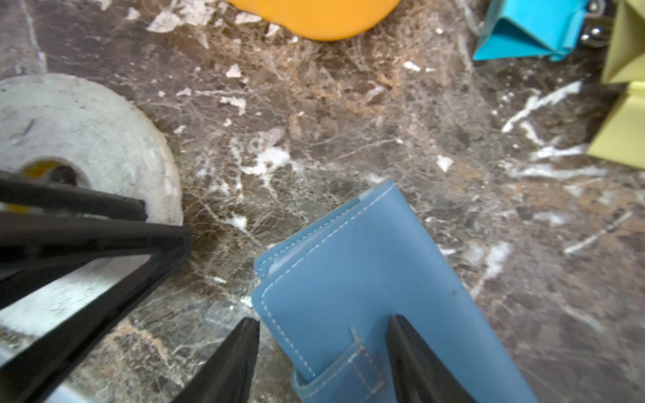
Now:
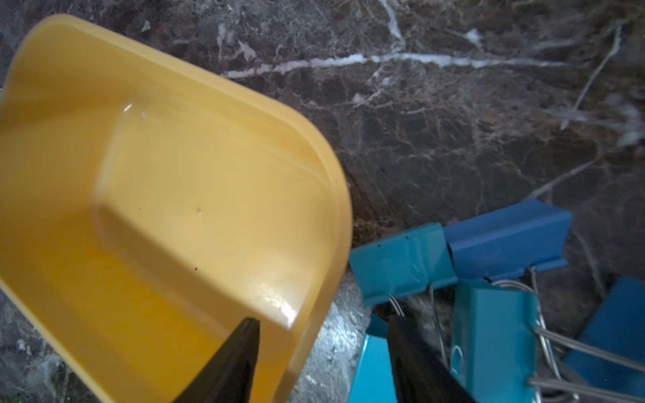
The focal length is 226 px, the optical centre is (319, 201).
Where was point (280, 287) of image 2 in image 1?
out of view
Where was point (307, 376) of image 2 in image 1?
[407, 62]
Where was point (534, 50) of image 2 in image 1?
out of view
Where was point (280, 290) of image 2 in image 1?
out of view
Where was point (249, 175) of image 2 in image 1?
out of view
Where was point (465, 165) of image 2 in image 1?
out of view
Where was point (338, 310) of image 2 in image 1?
out of view
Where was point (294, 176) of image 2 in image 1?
out of view
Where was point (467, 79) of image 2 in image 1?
out of view
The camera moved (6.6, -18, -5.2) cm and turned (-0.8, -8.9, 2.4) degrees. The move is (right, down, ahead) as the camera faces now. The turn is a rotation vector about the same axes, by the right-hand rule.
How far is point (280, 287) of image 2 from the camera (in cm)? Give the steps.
In image 1: out of view, so can't triangulate
Depth by eye ≈ 16.2 cm
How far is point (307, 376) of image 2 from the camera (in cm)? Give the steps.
In image 1: (407, 62)
Lens distortion: small, but non-square pixels can throw off triangulation
Depth by eye ≈ 15.5 cm
